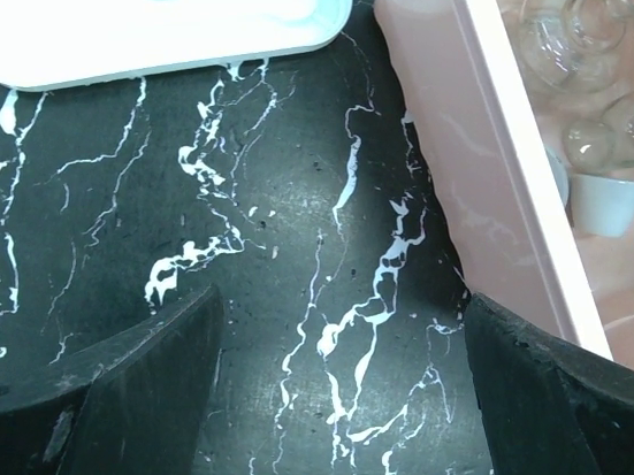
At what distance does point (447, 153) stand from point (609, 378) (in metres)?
0.206

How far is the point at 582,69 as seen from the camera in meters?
0.280

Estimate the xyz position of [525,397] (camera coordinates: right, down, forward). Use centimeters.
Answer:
(4.1, 3.1, 9.5)

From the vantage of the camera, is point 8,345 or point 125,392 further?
point 8,345

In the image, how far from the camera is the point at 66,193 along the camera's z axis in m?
0.291

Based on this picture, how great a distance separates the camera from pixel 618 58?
0.285 m

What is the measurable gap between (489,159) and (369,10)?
0.516ft

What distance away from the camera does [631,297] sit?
32.0cm

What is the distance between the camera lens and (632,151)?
291 mm

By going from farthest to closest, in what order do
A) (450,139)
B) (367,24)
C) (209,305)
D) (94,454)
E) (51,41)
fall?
(367,24)
(51,41)
(450,139)
(209,305)
(94,454)

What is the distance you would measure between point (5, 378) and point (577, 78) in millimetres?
368

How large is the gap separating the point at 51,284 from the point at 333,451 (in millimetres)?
193

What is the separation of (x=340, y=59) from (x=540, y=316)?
0.651ft

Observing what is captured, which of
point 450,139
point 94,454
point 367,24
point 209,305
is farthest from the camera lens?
point 367,24

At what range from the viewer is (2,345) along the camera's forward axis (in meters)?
0.284

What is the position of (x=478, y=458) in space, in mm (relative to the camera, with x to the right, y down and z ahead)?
(107, 146, 322)

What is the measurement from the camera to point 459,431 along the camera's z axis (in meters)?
0.320

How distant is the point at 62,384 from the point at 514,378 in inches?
3.30

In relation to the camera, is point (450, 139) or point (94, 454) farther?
point (450, 139)

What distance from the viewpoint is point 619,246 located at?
33.9 cm

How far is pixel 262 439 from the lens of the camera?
30.2cm

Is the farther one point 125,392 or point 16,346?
point 16,346

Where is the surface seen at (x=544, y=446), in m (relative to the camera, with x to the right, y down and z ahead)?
(0.041, 0.037, 0.085)
